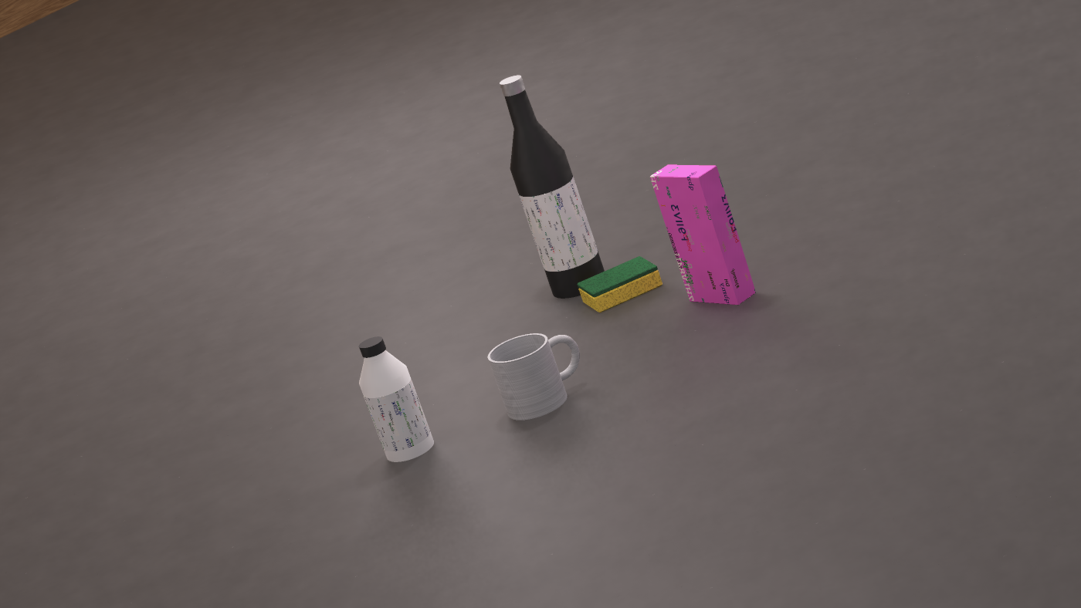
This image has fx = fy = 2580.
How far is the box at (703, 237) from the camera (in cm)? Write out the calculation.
Actual size: about 18.4 cm
Endpoints: (681, 165), (724, 303)
Size in the image = sqrt((724 - 681)^2 + (303 - 165)^2) = 145 px
Depth = focal length * actual size / size in the image = 2580 * 18.4 / 145 = 327.4 cm
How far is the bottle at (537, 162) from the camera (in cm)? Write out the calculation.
Actual size: about 28.8 cm
Endpoints: (509, 77), (578, 282)
Size in the image = sqrt((578 - 509)^2 + (282 - 77)^2) = 216 px
Depth = focal length * actual size / size in the image = 2580 * 28.8 / 216 = 344.0 cm
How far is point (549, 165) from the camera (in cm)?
337.6
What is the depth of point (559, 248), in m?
3.41
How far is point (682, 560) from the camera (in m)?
2.63
